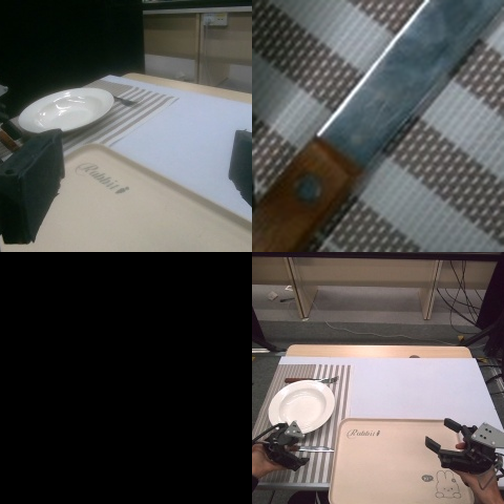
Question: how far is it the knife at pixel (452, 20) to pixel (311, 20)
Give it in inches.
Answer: 1.3

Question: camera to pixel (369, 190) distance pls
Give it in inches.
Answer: 4.8

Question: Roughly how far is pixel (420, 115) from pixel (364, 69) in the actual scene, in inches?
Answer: 0.7

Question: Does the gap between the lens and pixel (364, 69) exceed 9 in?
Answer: nope

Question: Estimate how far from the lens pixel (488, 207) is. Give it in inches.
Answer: 4.7

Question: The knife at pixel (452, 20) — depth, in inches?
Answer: 4.7

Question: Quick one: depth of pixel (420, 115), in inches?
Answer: 4.8

